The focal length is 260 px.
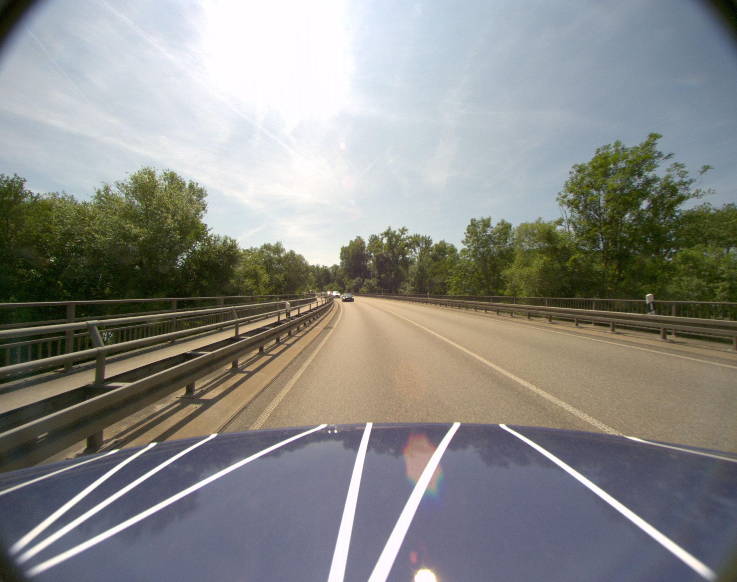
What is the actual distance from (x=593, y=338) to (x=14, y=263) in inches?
1186

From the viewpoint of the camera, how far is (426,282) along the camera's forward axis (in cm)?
6738

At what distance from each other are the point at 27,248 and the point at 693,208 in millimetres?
103738

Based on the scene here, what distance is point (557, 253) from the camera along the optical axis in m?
18.1

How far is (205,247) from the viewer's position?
19529 mm

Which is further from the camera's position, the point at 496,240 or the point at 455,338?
the point at 496,240

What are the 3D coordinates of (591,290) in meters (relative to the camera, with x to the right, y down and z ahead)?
(13.82, -0.22, 16.17)

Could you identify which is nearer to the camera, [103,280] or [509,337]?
[509,337]

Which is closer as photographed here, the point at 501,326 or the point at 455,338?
the point at 455,338

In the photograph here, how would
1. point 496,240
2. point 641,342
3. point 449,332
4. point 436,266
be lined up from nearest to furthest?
point 641,342, point 449,332, point 496,240, point 436,266

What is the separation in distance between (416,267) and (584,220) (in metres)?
49.3

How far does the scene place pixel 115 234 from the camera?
53.6 feet

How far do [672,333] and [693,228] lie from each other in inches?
2453

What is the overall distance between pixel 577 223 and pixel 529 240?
11.4 ft

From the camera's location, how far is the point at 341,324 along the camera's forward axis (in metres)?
13.5

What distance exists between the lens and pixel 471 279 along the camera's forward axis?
119 ft

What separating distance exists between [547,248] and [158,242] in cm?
2766

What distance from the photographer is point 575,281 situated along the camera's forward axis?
55.8ft

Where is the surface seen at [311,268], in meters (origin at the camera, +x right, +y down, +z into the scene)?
(-13.69, -6.05, 60.73)

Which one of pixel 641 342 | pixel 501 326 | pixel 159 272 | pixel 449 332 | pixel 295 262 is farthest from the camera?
pixel 295 262

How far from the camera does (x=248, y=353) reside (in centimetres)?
499

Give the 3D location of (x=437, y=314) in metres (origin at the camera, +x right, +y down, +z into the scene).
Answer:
(4.59, 1.41, 17.58)

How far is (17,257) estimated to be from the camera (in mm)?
15325
